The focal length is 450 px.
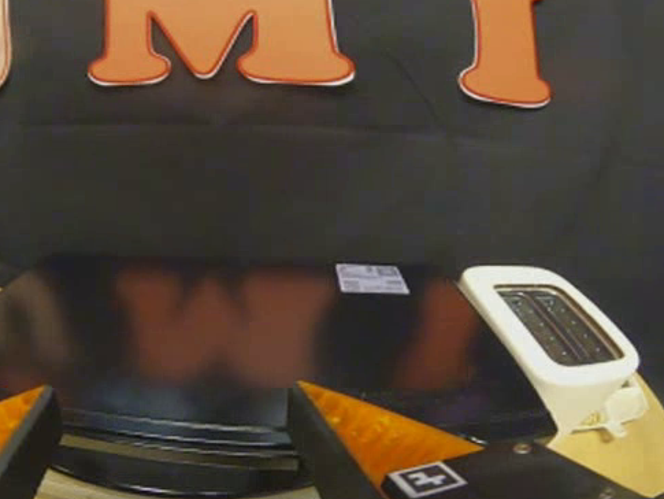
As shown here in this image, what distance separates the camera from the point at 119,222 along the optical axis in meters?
0.681

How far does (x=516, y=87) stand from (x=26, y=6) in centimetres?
79.6

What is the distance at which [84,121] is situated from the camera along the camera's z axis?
596 mm

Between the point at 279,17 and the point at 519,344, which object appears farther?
the point at 279,17

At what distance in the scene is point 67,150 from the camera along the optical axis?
24.16 inches

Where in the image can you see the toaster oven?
(216, 333)

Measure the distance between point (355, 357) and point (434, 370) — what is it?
0.050 metres

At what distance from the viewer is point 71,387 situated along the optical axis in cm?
19.7

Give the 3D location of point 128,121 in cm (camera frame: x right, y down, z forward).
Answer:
(-29.9, -22.8, 60.4)

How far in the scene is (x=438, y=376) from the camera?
25.1cm

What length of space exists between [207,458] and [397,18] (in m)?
0.652

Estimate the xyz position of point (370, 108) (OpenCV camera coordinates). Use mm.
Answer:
(68, -232, 635)

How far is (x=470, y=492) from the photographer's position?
0.276 feet

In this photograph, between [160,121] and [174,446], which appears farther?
[160,121]

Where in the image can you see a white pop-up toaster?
[553,342]

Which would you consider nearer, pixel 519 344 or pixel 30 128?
pixel 519 344

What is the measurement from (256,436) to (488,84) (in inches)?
25.77

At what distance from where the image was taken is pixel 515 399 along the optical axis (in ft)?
0.747

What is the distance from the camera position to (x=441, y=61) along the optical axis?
0.611 meters
